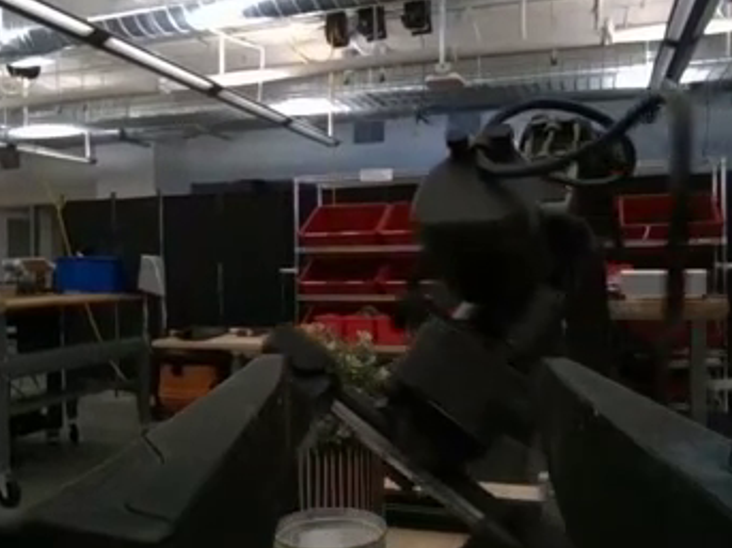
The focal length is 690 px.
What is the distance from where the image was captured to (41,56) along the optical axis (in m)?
3.931

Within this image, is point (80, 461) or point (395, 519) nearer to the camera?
point (395, 519)

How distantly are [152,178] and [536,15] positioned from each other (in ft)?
9.488

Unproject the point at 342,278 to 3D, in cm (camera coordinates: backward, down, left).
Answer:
(-374.3, 2.3, 12.8)

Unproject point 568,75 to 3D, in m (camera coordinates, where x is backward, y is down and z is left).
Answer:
(-4.664, -1.342, -1.369)

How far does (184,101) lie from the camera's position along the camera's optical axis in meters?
4.999

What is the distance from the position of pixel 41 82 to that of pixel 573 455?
5.502m

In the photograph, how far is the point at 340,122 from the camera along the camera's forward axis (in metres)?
5.060

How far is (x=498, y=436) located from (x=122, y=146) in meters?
5.263

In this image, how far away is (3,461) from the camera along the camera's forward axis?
3.435m

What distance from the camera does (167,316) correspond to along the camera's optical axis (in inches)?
159.31

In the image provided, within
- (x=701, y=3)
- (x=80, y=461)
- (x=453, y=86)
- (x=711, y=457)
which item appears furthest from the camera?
(x=453, y=86)

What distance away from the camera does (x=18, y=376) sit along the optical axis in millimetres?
3380

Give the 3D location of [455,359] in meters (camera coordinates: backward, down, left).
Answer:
(-0.293, 0.036, -0.038)

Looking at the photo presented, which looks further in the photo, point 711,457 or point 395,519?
point 395,519

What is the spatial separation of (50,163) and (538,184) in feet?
17.506

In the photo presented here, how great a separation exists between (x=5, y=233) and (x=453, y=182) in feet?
17.381

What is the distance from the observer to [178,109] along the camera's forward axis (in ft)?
16.347

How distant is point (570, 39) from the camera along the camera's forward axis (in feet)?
13.915

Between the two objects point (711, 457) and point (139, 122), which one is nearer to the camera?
point (711, 457)

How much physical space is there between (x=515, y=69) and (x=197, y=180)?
7.841 feet

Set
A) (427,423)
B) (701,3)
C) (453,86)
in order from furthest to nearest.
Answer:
1. (453,86)
2. (701,3)
3. (427,423)

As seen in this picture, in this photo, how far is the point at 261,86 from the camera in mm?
4897
